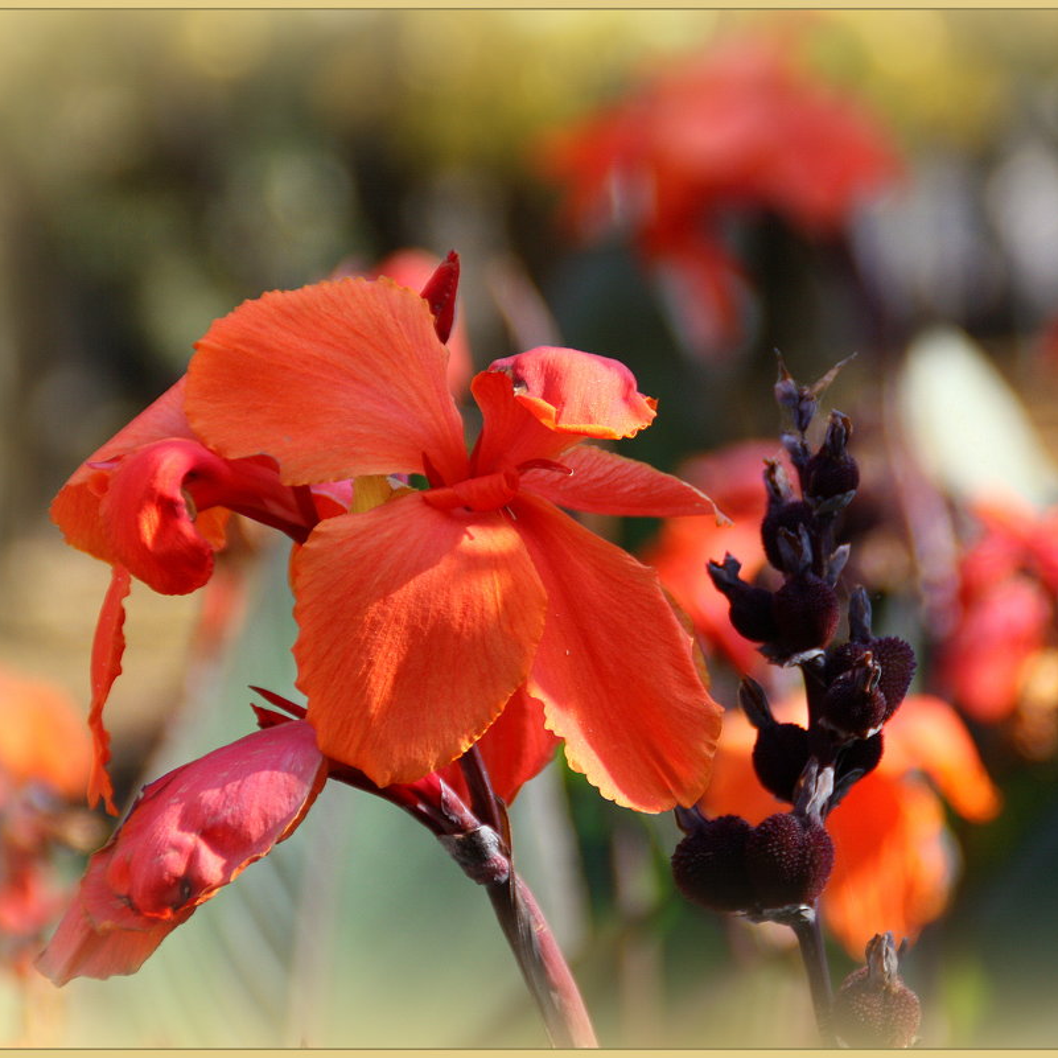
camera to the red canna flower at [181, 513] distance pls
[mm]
Approximately 371 mm.
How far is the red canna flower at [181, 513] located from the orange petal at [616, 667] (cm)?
They're about 8.6 cm apart.
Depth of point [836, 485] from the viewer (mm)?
Estimated at 376 mm.
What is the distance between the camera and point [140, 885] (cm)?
It's about 36.0 cm away.
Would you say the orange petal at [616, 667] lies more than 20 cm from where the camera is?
yes
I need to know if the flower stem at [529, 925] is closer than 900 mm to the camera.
yes
